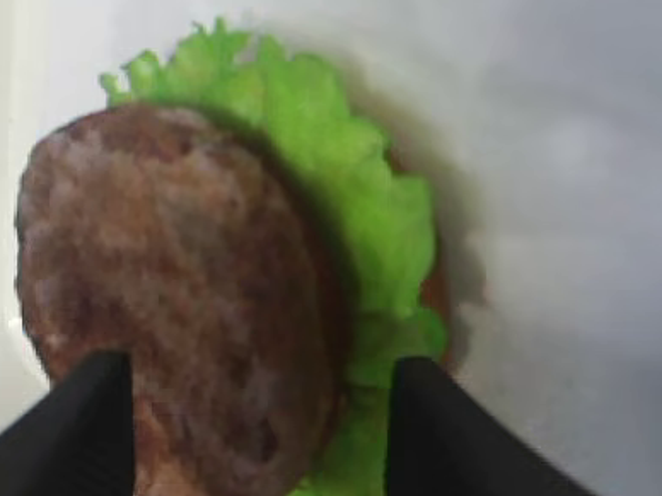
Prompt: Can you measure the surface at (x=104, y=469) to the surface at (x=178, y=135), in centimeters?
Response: Straight line: 6.5 cm.

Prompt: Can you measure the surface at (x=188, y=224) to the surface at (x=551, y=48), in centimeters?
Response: Straight line: 6.6 cm.

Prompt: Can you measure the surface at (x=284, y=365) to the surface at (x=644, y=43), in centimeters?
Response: Straight line: 7.4 cm.

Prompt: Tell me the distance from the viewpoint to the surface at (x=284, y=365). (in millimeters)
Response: About 140 mm.

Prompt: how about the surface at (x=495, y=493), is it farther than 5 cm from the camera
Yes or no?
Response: Yes

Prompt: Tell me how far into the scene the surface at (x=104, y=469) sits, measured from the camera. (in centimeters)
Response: Its depth is about 10.1 cm.

